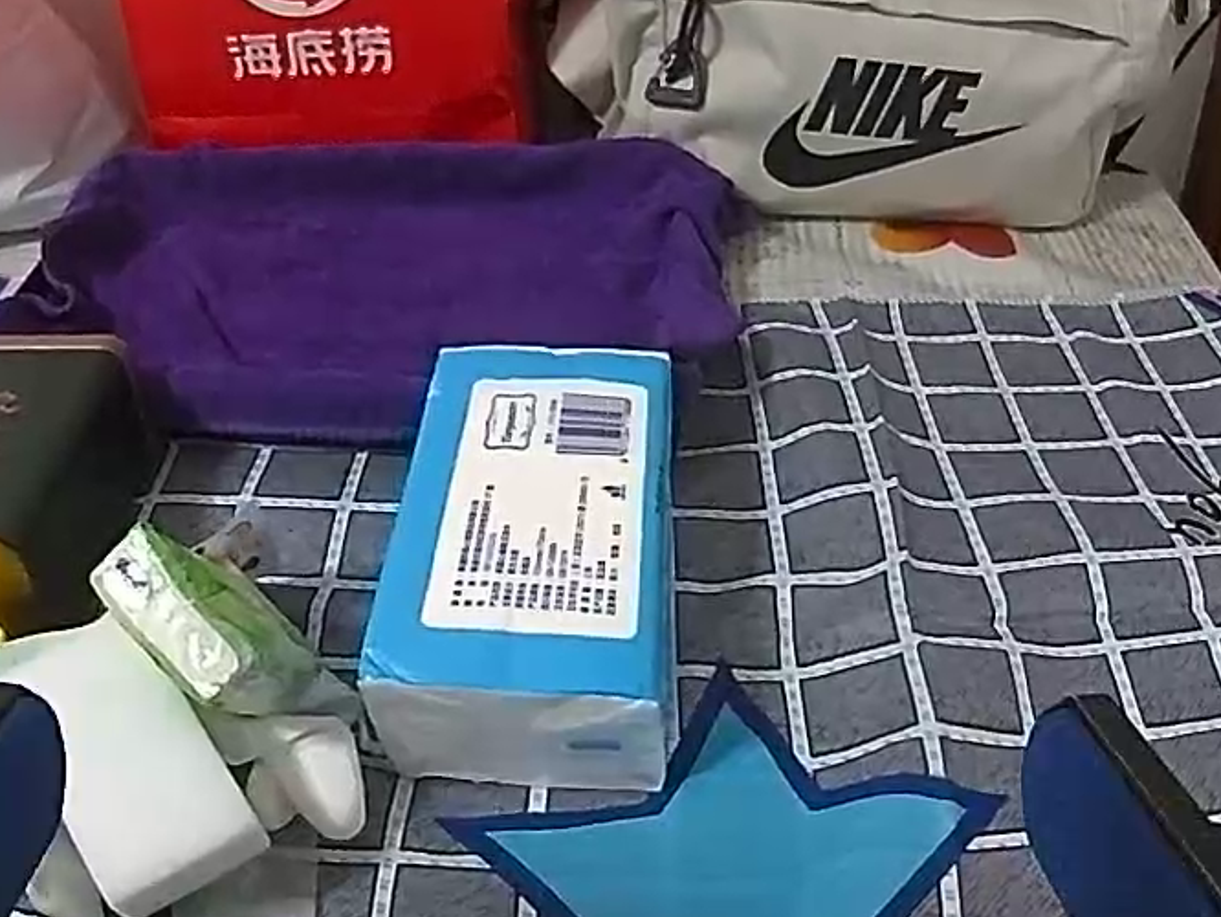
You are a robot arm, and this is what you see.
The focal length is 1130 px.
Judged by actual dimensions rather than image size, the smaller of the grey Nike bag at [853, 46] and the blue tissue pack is the blue tissue pack.
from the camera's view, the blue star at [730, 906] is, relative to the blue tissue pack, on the right.
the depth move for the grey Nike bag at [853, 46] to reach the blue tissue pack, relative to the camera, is closer
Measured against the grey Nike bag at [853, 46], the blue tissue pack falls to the left in the image.
